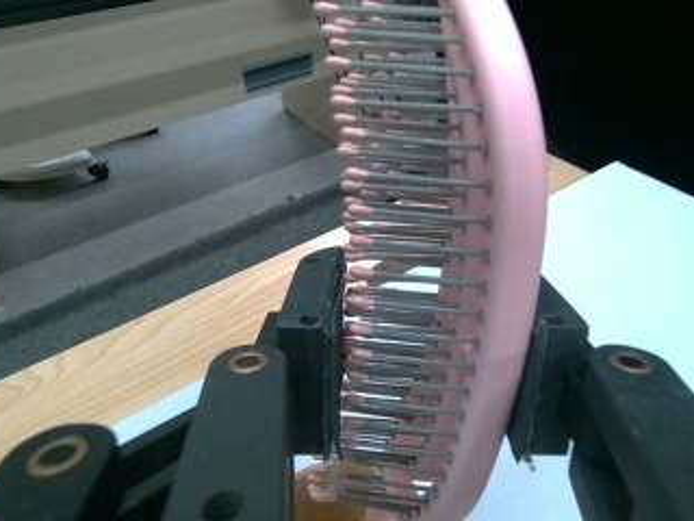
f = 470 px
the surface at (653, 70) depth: 1.10 meters
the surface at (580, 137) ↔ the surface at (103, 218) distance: 1.50 meters
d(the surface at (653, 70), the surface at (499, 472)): 1.23 meters
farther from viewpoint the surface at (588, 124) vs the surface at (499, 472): the surface at (588, 124)
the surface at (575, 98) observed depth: 1.34 meters
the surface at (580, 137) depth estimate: 1.39 meters
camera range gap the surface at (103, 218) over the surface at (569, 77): 0.20 meters
